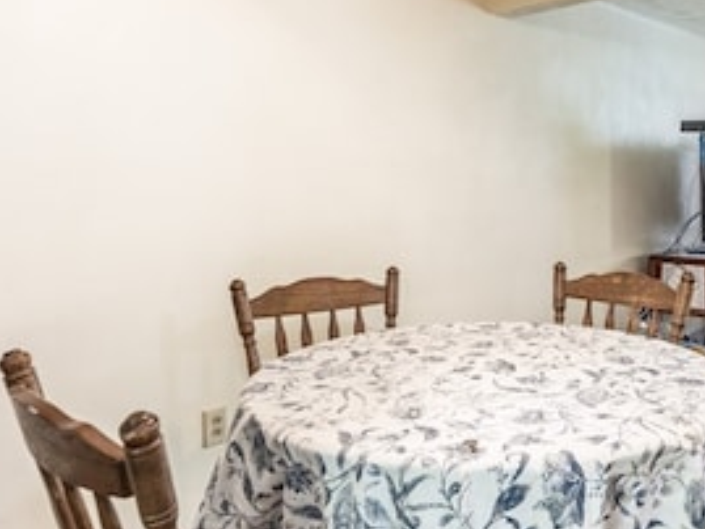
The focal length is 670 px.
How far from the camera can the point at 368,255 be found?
263cm

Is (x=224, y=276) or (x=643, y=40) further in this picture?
(x=643, y=40)

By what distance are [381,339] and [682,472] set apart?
92 centimetres

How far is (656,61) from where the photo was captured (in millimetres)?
3886

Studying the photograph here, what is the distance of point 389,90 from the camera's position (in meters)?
2.62

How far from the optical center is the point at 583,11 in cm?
335

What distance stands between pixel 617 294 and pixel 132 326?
146 centimetres

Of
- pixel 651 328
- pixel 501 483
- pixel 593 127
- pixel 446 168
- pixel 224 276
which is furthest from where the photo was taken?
pixel 593 127

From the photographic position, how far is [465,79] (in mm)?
2859

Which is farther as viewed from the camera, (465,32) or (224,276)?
(465,32)

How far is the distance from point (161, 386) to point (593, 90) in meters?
2.59

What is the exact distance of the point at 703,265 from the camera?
11.4 ft

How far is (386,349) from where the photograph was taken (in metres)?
1.75

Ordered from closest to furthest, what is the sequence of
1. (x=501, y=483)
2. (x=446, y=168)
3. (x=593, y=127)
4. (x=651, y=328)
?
1. (x=501, y=483)
2. (x=651, y=328)
3. (x=446, y=168)
4. (x=593, y=127)

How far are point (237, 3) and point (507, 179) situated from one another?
145 centimetres

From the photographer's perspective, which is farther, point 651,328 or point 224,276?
point 224,276

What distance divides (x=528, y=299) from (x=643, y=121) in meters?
1.52

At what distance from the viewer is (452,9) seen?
2795 mm

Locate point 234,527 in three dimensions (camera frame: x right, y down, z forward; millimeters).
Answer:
(-203, 501, 1461)

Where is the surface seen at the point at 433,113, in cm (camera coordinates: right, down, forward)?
(36, -64, 276)

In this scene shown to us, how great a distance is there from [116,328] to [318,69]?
3.50 feet

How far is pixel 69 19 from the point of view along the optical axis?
1984 mm

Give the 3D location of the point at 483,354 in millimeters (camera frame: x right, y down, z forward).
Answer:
(334, 217, 1649)
